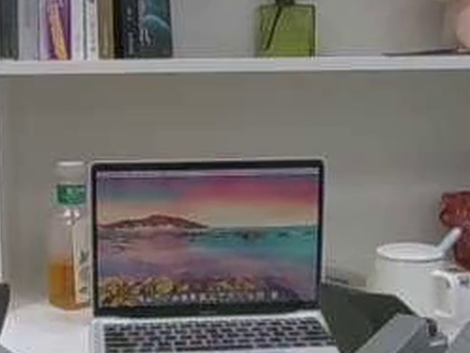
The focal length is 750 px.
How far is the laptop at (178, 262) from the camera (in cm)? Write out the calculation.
True span: about 29.3 cm
Endpoints: (93, 262), (321, 262)
Span in pixels = 321 - 93 = 228 px
Depth = focal length * true span / span in pixels = 750 * 29.3 / 228 = 96.4 cm
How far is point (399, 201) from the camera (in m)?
1.26
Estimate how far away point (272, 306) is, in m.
0.96
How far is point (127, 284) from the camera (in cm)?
94.7
